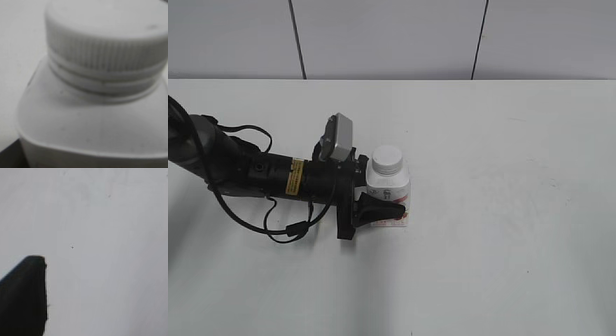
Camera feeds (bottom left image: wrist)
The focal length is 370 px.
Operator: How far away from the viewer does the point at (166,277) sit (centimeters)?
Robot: Somewhere near 36.2 centimeters.
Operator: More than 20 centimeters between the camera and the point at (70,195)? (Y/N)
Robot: Y
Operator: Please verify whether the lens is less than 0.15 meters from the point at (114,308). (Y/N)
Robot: N
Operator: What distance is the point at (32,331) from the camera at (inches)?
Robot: Roughly 4.4 inches from the viewpoint.
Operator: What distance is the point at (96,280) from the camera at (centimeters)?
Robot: The camera is 37.2 centimeters from the point at (96,280).
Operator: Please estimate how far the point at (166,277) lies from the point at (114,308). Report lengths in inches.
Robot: About 2.3 inches.
